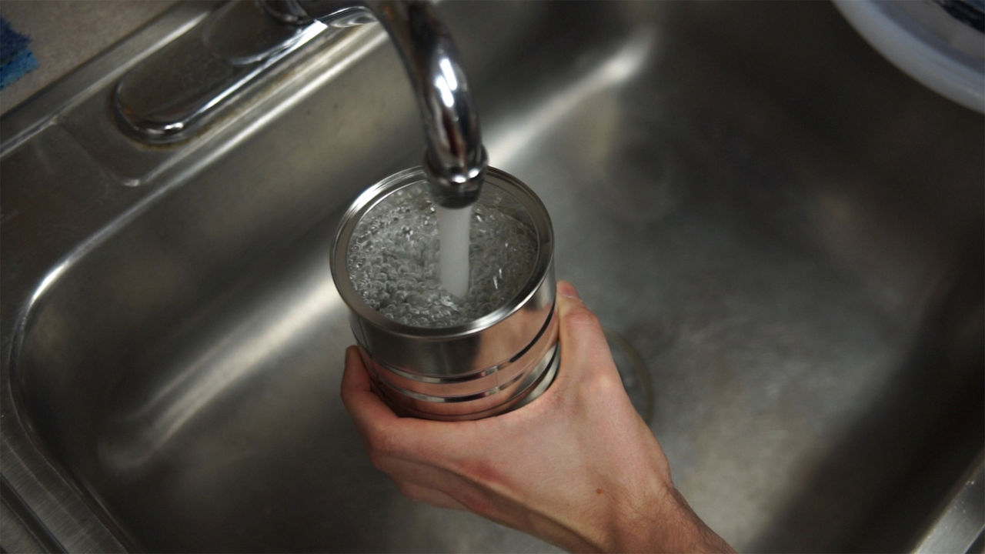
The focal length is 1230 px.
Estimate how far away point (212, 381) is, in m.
0.793
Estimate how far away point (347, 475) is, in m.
0.765
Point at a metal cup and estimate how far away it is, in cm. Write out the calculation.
Pixel: (469, 347)
Edges: (390, 175), (499, 412)
Apparent size = sqrt((499 - 390)**2 + (412 - 175)**2) = 261 px
Physical size ~ 11.8 cm
Distance from the camera = focal length * physical size / apparent size = 1230 * 11.8 / 261 = 55.6 cm
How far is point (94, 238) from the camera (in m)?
0.669
